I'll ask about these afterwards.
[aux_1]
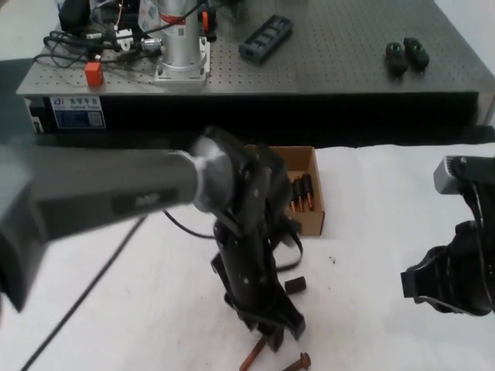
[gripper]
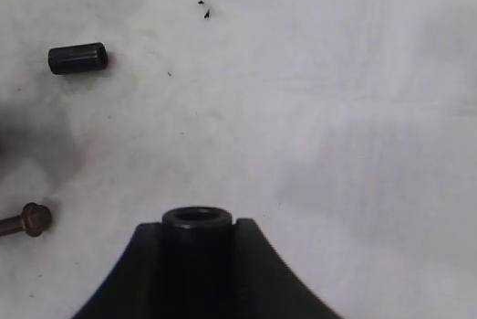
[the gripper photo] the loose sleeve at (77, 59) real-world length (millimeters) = 35
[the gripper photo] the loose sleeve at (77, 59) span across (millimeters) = 16
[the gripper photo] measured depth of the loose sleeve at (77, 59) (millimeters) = 268
